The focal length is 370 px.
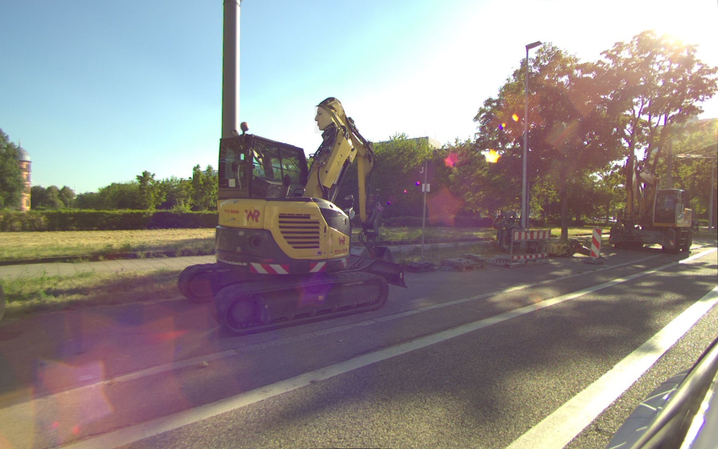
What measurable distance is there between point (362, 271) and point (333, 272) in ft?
3.01

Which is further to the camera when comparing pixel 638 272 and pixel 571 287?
pixel 638 272

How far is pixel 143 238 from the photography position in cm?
1314

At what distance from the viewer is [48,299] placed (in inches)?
229

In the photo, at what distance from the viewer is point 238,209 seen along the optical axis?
17.8ft

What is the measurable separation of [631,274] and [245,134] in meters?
12.1

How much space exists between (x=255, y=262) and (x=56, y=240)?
34.5 feet

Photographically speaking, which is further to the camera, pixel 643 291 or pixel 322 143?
pixel 643 291

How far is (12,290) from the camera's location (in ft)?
19.6

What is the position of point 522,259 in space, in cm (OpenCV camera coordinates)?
(543, 122, 1192)

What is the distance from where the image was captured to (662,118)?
30.4 metres

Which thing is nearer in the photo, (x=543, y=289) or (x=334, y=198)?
(x=334, y=198)

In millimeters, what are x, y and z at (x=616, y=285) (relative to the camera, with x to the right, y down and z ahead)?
(6518, 1566, 9216)

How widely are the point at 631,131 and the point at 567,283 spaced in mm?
36225

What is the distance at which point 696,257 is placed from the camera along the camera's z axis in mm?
16969

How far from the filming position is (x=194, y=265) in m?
6.36

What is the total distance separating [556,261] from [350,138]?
980 centimetres

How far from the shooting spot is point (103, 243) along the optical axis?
37.7ft

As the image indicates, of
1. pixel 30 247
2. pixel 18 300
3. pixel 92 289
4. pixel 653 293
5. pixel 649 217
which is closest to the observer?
pixel 18 300

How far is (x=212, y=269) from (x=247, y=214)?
1540 mm

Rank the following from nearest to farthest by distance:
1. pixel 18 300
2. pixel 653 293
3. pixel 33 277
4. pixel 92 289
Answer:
pixel 18 300 → pixel 92 289 → pixel 33 277 → pixel 653 293

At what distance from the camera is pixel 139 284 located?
271 inches

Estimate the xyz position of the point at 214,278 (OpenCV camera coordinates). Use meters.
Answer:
(-2.36, 0.95, 6.28)
